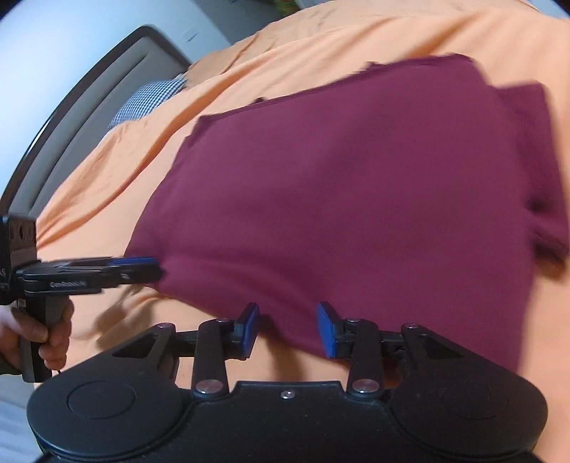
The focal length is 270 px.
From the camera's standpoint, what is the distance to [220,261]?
8.26 inches

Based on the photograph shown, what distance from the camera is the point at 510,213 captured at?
103 millimetres

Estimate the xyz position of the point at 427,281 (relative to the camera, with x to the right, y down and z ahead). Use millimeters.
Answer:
(69, 20, 121)

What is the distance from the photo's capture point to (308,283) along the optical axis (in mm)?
160

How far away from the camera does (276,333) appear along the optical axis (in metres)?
0.155

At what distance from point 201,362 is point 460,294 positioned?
0.115 m

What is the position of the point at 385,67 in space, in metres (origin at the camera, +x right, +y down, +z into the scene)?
(0.095, -0.176, 0.214)

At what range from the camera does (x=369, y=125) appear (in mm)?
192

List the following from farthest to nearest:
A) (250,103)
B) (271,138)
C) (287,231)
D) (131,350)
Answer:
(250,103) → (271,138) → (287,231) → (131,350)

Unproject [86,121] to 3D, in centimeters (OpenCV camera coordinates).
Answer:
(-123.5, -72.9, 113.3)

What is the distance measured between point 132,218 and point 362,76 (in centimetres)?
38.9

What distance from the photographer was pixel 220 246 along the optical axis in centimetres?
21.5

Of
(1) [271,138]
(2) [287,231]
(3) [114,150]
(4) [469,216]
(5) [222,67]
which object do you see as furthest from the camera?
(5) [222,67]

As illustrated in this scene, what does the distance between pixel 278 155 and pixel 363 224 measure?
4.35 inches

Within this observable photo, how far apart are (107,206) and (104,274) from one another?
1.219ft

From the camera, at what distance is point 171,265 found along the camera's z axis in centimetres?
24.5

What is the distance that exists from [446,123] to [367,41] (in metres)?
0.219

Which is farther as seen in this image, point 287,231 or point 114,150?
point 114,150

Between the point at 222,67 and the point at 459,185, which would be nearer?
the point at 459,185

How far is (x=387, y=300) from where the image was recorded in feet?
0.429

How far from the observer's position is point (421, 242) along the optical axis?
13.1 cm

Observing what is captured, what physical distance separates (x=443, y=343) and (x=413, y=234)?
0.253 feet

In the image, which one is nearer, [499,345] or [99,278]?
[499,345]
